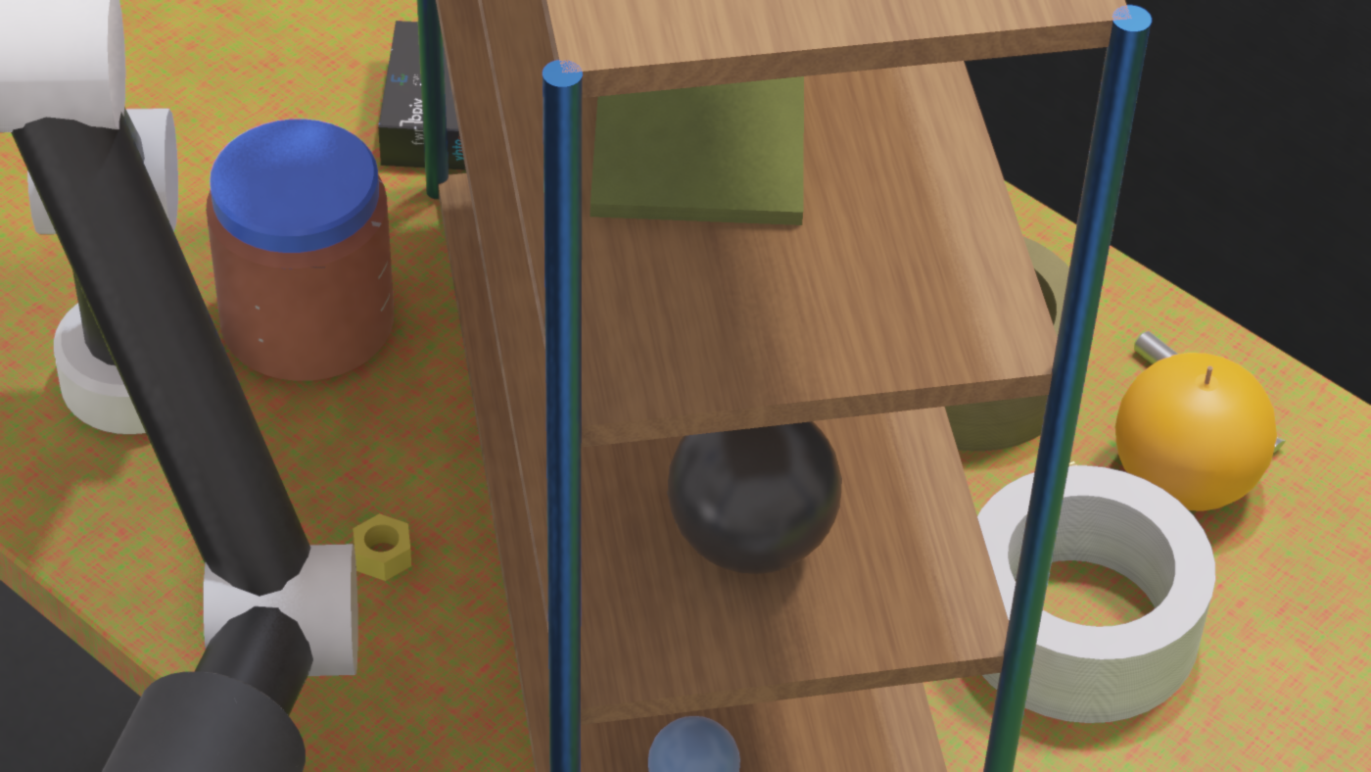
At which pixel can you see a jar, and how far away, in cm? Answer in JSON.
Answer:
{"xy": [301, 250], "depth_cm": 145.5}

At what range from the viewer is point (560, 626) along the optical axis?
44.69 inches

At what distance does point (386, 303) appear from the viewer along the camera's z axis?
152.1 centimetres

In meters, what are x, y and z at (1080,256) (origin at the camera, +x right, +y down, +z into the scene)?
(0.132, -0.043, 1.036)

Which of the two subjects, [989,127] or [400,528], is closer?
[400,528]

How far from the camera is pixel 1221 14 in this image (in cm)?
196.9

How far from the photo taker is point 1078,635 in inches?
54.08

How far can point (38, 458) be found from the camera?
1488 mm

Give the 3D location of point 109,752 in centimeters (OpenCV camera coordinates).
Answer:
(-44.0, 28.0, 237.1)

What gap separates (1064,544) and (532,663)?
0.845 ft

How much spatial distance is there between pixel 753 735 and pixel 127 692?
113.3cm

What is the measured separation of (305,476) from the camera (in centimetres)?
148.5

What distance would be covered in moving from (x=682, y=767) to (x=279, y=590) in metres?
0.19

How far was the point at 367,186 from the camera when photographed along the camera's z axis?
146.8cm

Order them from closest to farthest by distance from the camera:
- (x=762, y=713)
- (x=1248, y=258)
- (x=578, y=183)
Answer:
(x=578, y=183)
(x=762, y=713)
(x=1248, y=258)

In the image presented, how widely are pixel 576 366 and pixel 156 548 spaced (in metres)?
0.48

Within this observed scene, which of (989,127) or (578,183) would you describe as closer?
(578,183)

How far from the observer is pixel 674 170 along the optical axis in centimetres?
113.7

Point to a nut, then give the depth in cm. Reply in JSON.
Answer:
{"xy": [379, 534], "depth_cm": 145.4}
